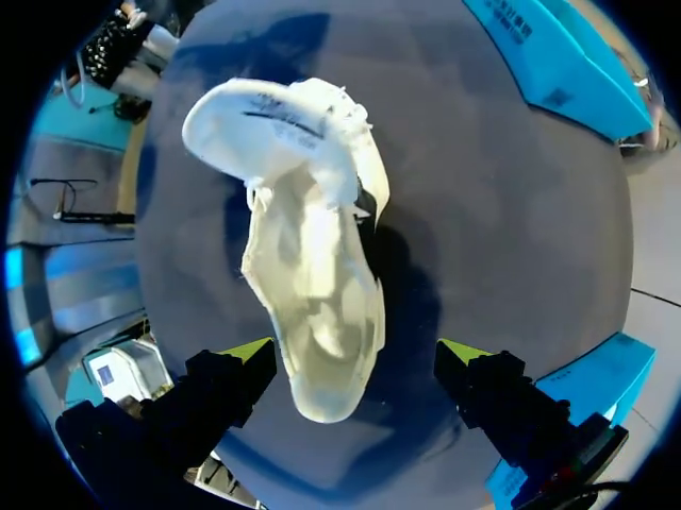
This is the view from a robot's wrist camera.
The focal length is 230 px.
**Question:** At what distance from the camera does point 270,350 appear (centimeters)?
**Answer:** 9.8 centimeters.

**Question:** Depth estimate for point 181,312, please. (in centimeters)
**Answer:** 25.2 centimeters.

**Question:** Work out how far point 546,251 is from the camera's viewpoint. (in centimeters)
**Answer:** 20.6 centimeters.

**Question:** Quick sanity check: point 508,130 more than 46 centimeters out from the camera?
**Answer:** No.

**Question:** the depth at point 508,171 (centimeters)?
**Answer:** 20.1 centimeters.

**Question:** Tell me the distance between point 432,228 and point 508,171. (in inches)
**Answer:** 4.8 inches.

